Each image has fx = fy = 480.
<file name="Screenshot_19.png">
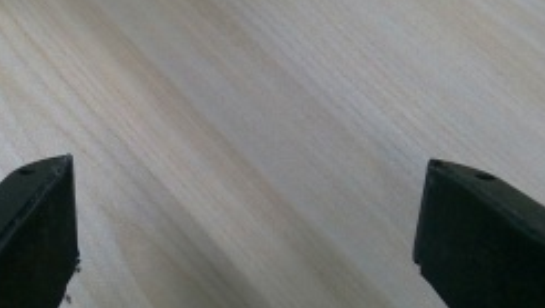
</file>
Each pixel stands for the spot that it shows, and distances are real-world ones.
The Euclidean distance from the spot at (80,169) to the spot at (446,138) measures 107 millimetres.
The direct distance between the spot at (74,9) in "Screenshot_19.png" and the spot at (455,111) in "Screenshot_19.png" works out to 122 millimetres.
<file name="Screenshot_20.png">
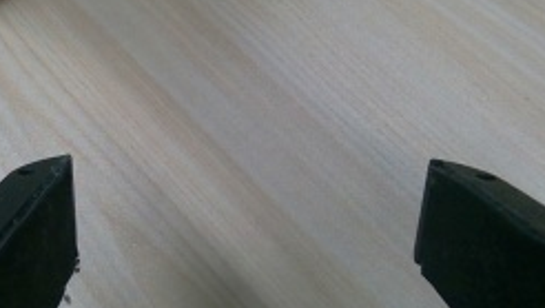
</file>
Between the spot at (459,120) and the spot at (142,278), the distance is 109 millimetres.
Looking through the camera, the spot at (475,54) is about 168 millimetres away.
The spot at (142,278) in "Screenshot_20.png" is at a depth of 137 millimetres.
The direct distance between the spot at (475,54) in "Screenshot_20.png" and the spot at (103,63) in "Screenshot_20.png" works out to 123 millimetres.
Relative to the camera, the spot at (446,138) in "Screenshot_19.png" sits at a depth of 149 millimetres.
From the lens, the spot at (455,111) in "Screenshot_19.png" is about 151 millimetres away.
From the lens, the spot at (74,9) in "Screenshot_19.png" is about 148 millimetres away.
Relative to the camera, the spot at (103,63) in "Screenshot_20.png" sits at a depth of 154 millimetres.
